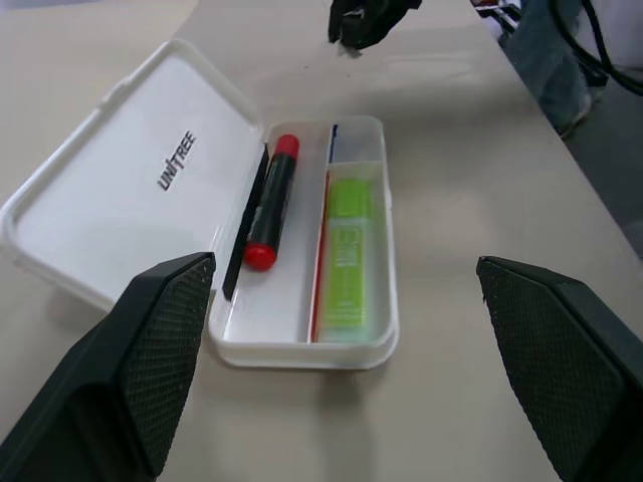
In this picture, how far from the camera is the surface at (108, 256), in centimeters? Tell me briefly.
In this image, the depth of the surface at (108, 256) is roughly 16.4 centimeters.
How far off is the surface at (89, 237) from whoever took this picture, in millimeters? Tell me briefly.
The surface at (89, 237) appears at a camera distance of 161 millimeters.
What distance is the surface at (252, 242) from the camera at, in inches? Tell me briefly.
Measured from the camera, the surface at (252, 242) is 8.4 inches away.
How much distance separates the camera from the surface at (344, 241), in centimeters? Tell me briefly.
In camera coordinates, the surface at (344, 241) has a depth of 22.0 centimeters.
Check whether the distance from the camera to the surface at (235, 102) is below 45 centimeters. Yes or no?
yes
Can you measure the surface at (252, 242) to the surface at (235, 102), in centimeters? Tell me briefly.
Going straight from the surface at (252, 242) to the surface at (235, 102) covers 11.8 centimeters.
